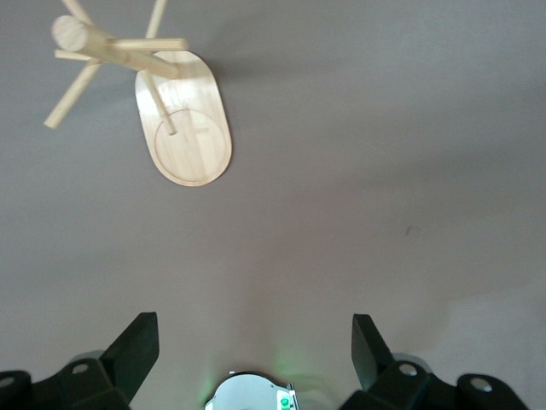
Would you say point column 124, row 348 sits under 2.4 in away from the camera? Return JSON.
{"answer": false}

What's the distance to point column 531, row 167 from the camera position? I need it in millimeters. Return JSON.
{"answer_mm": 593}

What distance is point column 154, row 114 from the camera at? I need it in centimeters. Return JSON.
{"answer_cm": 53.4}

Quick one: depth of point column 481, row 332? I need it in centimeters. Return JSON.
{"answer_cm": 69.5}

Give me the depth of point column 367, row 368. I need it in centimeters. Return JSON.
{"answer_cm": 12.7}

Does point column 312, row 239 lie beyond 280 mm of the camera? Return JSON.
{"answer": true}

